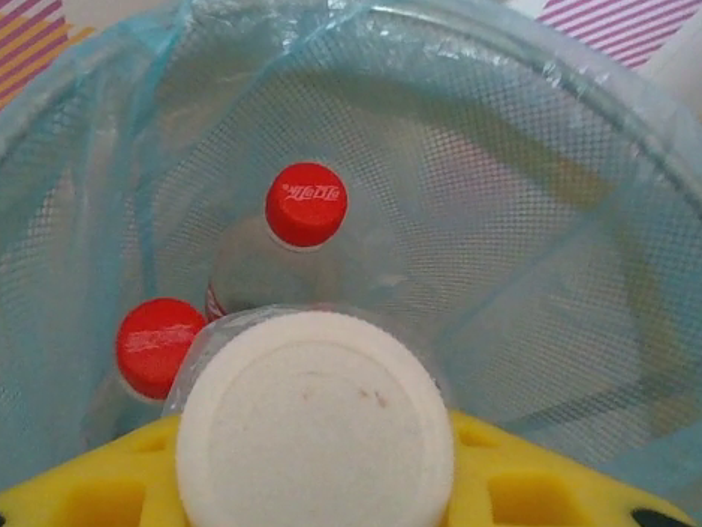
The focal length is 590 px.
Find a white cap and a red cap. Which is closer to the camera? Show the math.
White cap: at (315, 437), depth ≈ 6.4 cm
Red cap: at (307, 201), depth ≈ 21.9 cm
Compare the depths: 6.4 < 21.9
Answer: white cap
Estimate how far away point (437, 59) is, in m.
0.235
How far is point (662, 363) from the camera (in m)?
0.226
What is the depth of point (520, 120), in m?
0.246
